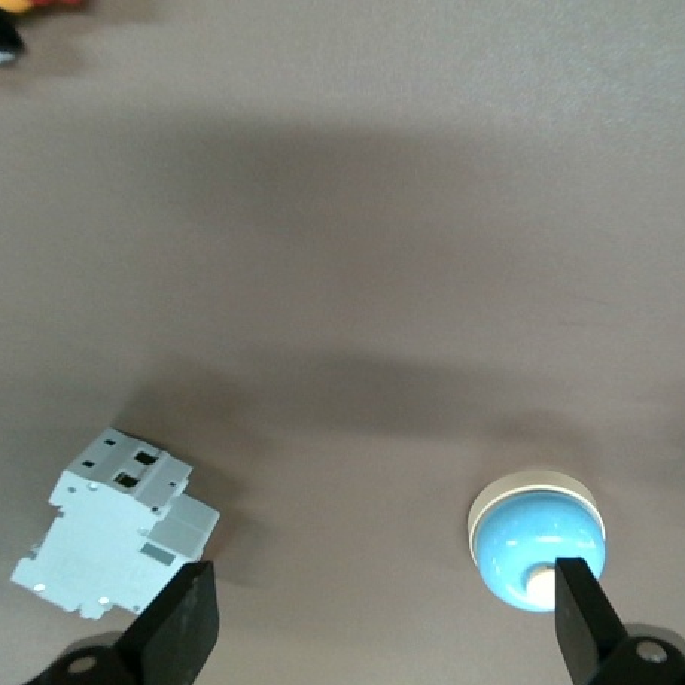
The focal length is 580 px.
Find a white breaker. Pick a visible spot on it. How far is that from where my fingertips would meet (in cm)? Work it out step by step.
Where the fingertips would meet: at (385, 569), depth ≈ 16.4 cm
White breaker: at (127, 527), depth ≈ 24.4 cm
Ahead = object depth - fingertip depth = 24.4 - 16.4 = 8.0 cm
Right of the fingertips ≈ -11.5 cm
Down from the fingertips ≈ 1.2 cm
Total distance = √(ahead² + right² + down²) = √(8.0² + (-11.5)² + 1.2²) = 14.1 cm
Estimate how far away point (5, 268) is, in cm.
23.6
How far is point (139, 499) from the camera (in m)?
0.241
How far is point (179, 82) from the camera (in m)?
0.206
